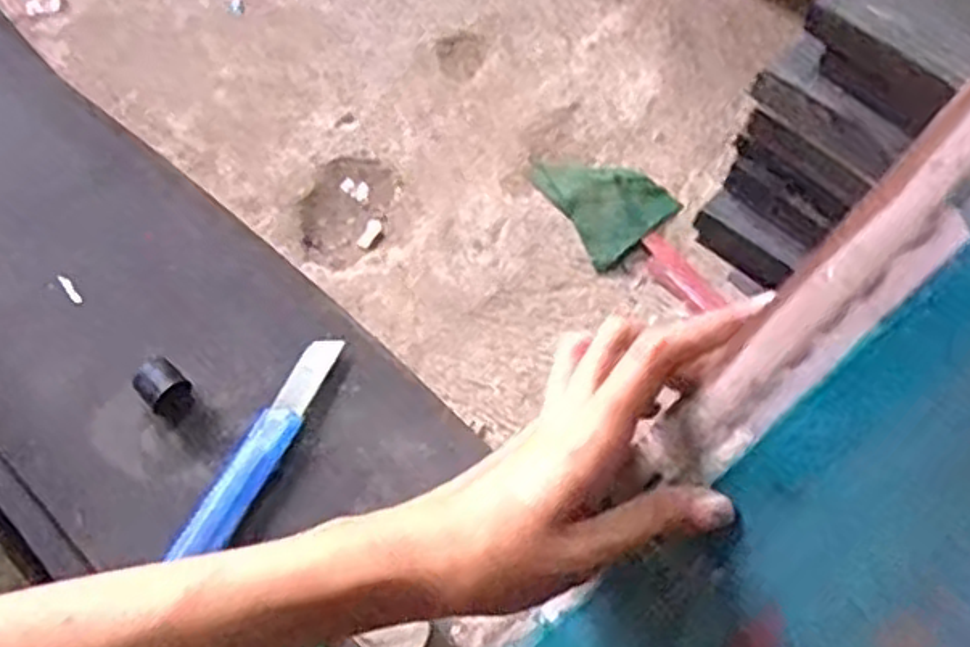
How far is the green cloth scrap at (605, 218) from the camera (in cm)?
62.5
